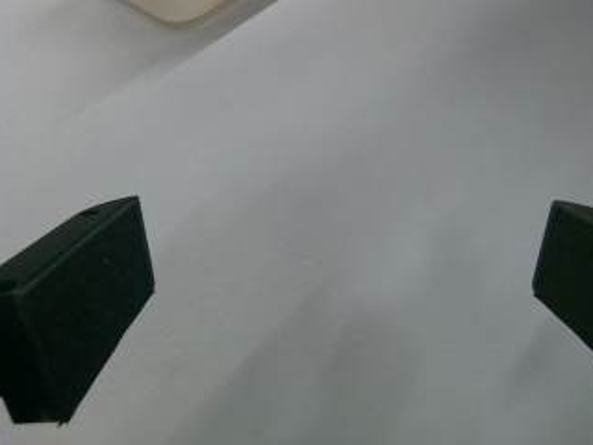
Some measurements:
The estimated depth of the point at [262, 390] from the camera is 5.2 in.
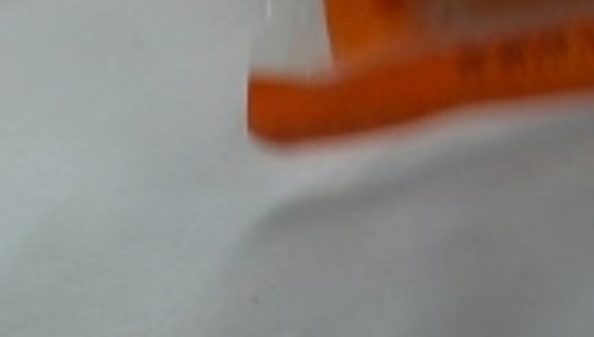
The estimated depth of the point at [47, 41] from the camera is 8.5 in.
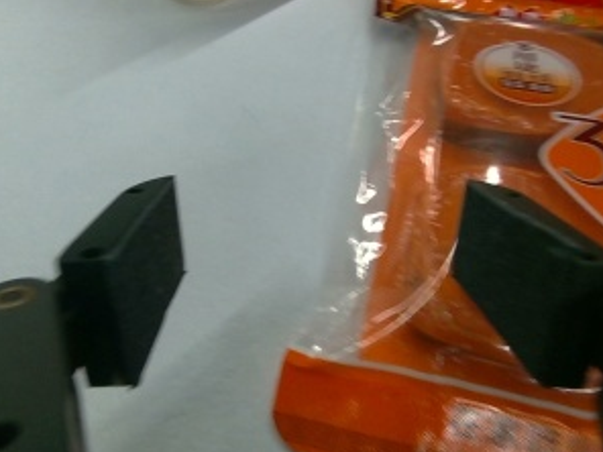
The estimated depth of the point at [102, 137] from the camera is 6.9 in.
